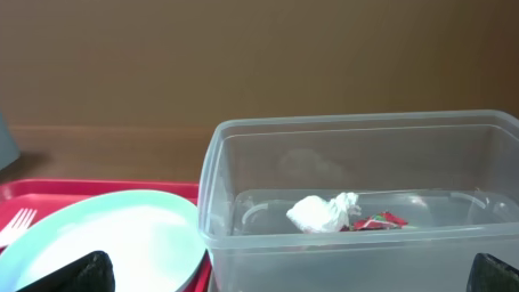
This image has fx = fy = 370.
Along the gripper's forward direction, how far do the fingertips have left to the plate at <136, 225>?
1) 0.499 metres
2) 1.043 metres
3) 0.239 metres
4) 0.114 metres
3

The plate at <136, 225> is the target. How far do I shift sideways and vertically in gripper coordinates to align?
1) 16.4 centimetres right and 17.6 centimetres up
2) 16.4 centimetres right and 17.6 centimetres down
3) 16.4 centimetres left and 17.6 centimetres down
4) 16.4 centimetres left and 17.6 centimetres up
3

